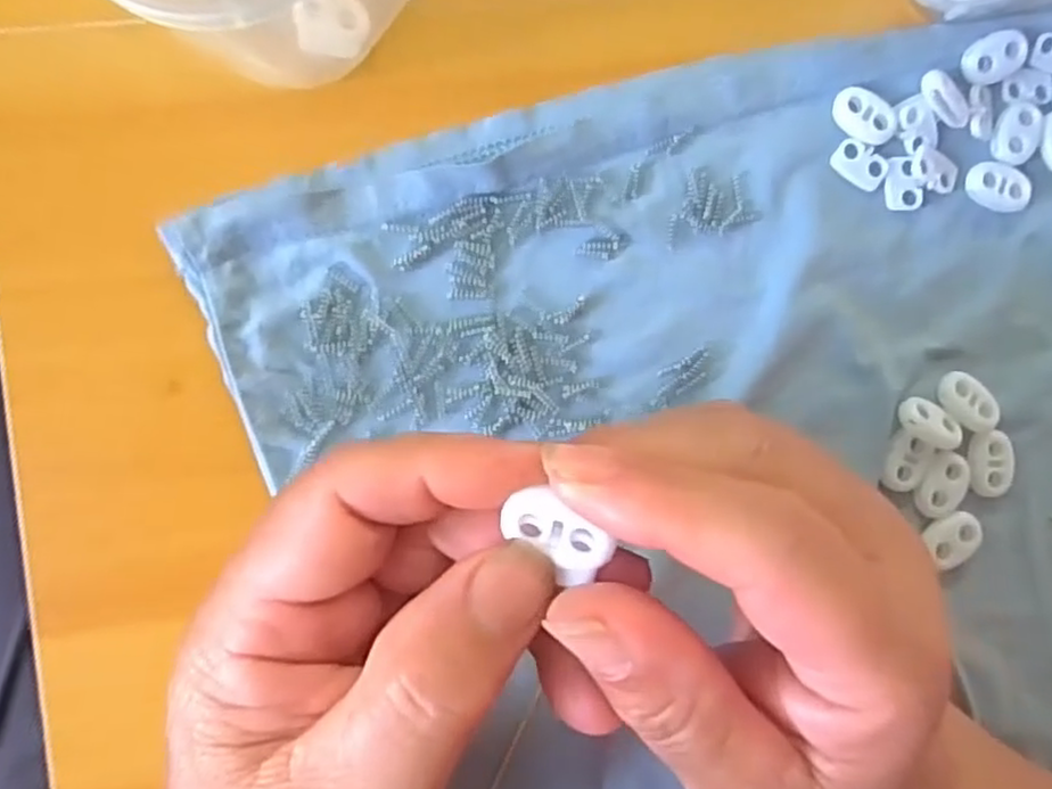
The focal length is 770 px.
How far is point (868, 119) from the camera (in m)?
0.26
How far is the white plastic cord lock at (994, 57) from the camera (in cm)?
26.1
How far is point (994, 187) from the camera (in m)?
0.26
